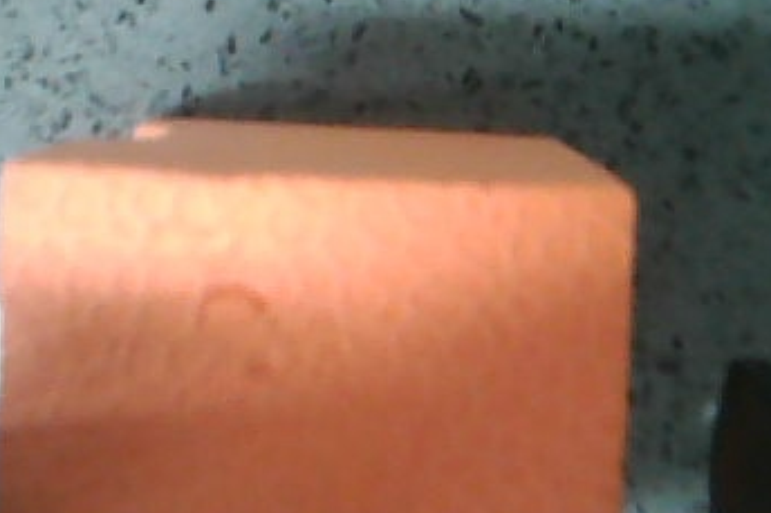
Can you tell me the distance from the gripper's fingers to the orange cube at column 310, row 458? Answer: 1.4 centimeters
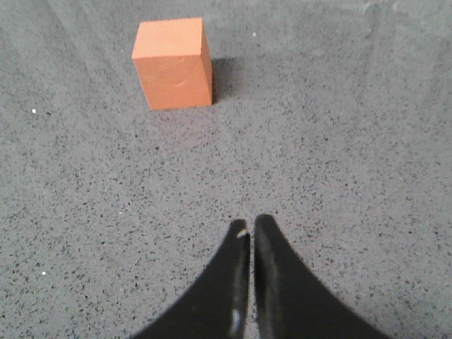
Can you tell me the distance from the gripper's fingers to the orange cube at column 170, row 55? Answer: 25.3 centimeters
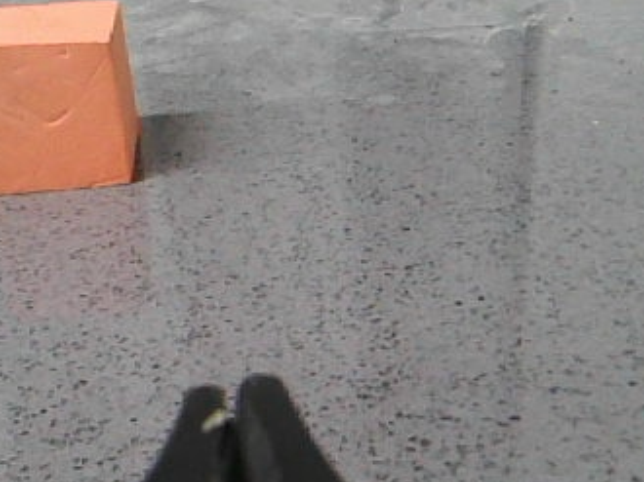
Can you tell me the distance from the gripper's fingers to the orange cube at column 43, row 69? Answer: 27.4 centimeters
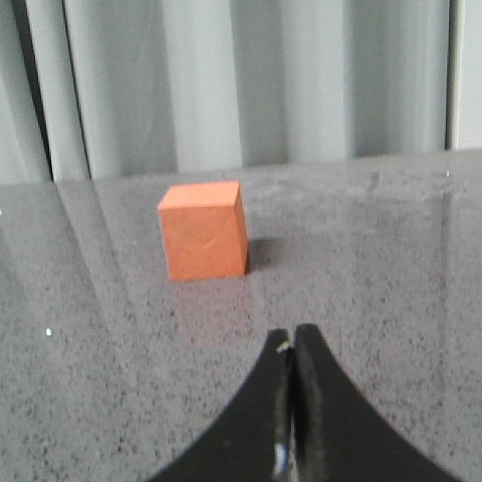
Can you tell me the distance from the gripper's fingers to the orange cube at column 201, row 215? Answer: 27.7 centimeters
